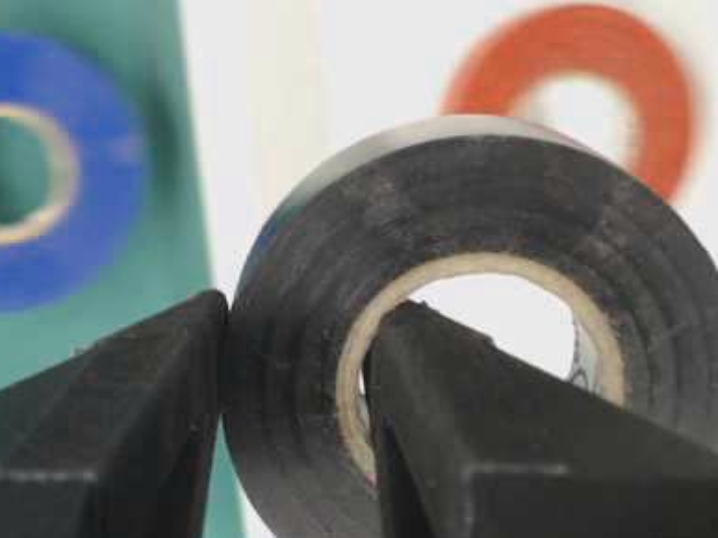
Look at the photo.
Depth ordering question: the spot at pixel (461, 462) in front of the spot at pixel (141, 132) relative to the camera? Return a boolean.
True
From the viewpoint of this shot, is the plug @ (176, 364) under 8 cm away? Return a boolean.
There isn't a plug in this view.
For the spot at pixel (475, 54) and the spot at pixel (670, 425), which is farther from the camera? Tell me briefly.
The spot at pixel (475, 54) is the farther one.
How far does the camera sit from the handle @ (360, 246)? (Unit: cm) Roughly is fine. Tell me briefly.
This photo doesn't show any handle.
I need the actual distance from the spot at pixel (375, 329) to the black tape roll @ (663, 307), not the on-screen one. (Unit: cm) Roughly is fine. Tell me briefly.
My estimate is 4 cm.
